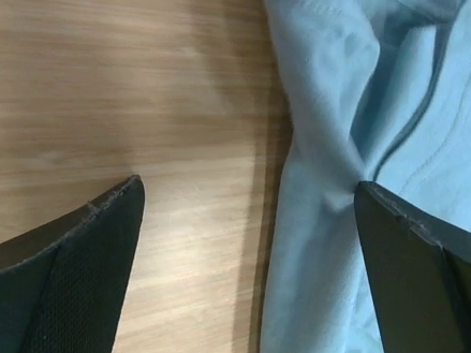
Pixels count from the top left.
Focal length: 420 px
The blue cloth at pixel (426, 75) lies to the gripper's right.
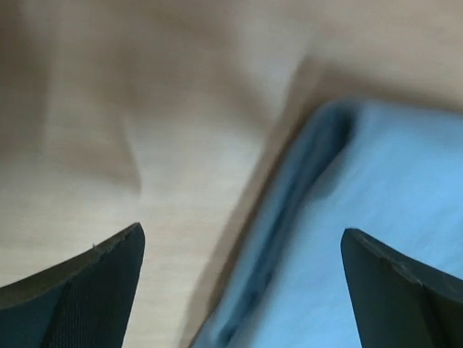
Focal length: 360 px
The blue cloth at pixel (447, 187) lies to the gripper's right.
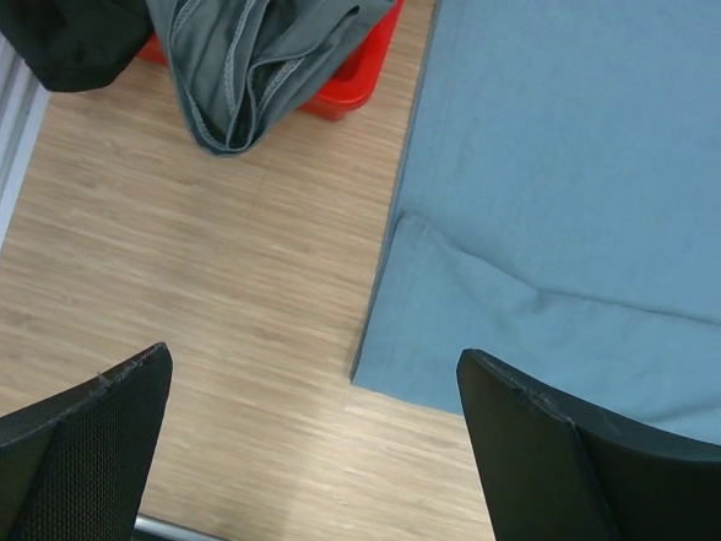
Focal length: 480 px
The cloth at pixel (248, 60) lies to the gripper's left.
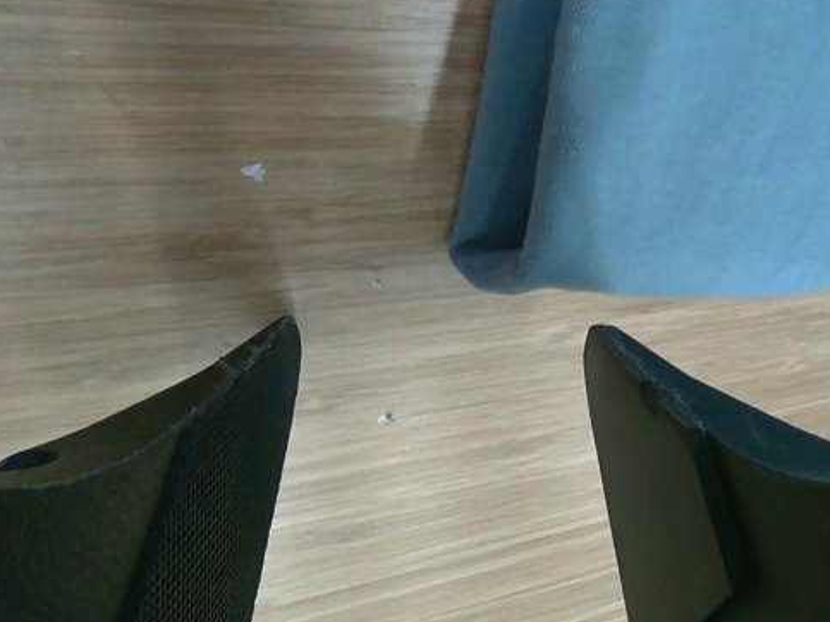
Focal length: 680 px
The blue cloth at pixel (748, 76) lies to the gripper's right.
